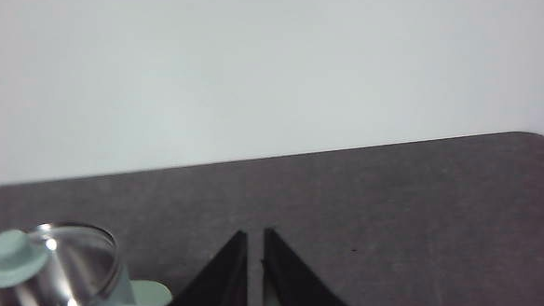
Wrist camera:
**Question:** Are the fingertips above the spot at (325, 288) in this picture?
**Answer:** yes

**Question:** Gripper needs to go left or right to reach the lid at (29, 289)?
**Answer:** left

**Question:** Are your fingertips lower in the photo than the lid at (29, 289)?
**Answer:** no

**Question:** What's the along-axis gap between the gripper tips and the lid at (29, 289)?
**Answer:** 18.7 centimeters

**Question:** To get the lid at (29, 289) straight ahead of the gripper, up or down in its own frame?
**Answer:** down

